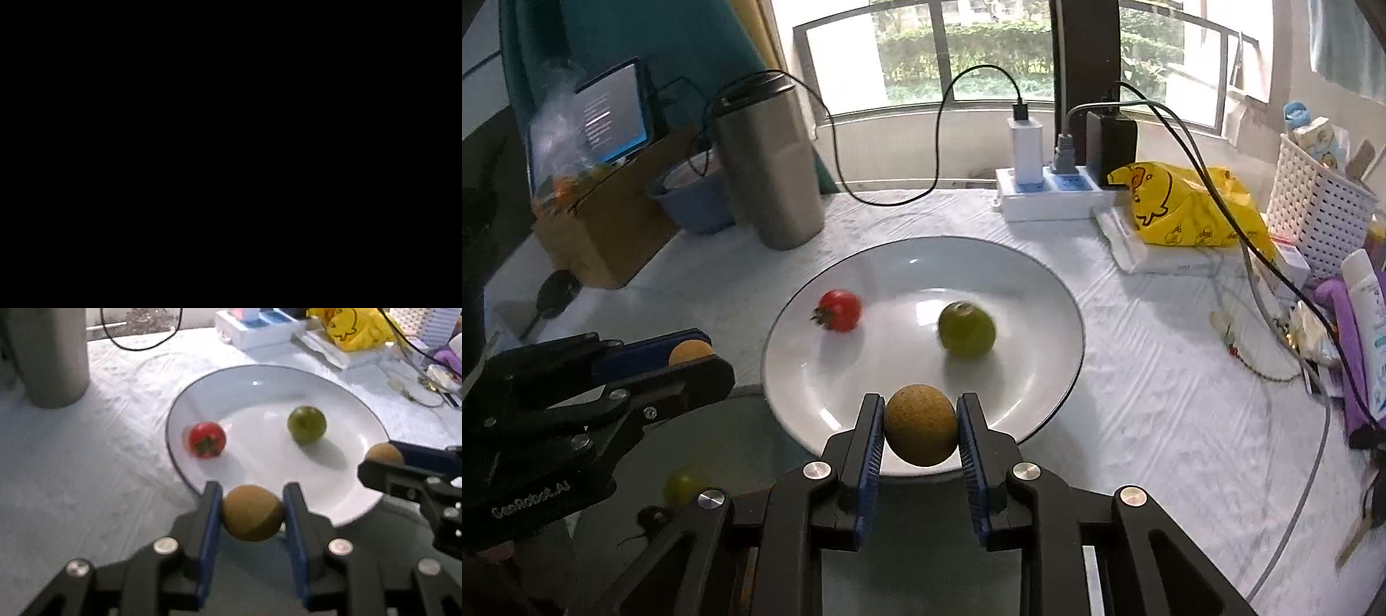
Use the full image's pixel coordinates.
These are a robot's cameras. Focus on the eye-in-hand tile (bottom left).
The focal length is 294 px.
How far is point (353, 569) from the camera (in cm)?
6.5
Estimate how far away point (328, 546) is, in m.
0.076
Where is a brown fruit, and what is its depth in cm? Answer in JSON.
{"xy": [252, 513], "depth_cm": 10.3}
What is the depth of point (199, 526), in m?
0.086
